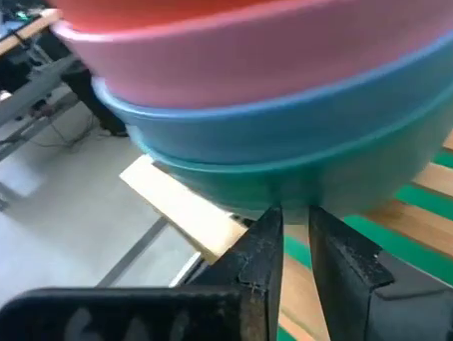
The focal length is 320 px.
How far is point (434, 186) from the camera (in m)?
0.153
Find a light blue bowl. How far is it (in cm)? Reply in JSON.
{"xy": [278, 129], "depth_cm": 7.7}
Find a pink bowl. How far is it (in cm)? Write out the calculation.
Position in the image: (262, 51)
Opposite edges: (273, 2), (285, 93)
Apparent size = √((285 - 273)² + (93 - 2)²) = 92 px
True size ≈ 1.9 cm
Depth = focal length · true size / apparent size = 320 · 1.9 / 92 = 6.6 cm
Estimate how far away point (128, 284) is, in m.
1.461
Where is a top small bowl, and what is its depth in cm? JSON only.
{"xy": [159, 6], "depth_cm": 6.6}
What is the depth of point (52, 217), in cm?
196.8
